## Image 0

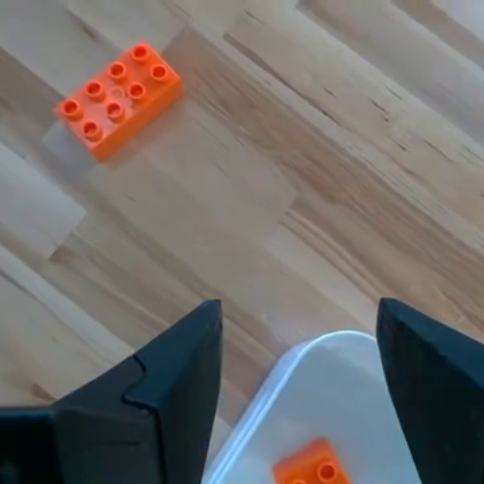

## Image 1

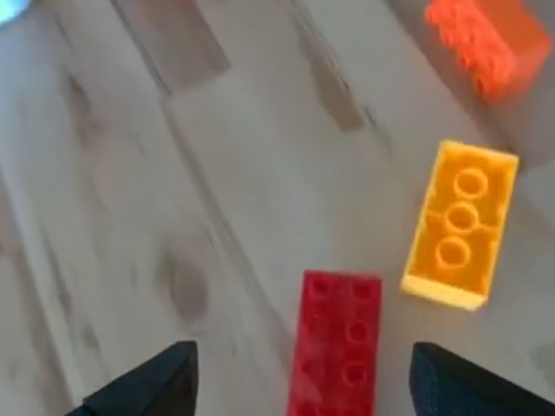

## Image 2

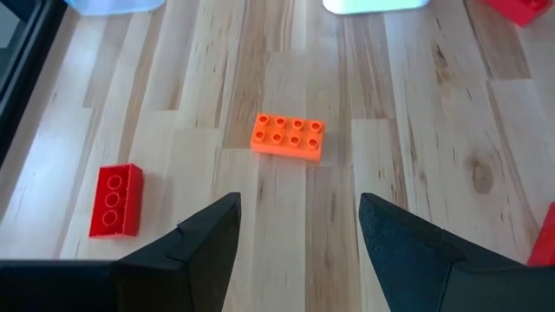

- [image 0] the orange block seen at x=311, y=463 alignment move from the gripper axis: 13 mm right, 120 mm down.
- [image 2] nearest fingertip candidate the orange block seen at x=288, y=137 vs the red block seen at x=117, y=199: The orange block.
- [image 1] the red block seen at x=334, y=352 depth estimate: 194 mm.
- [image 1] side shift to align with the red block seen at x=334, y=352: 15 mm right.
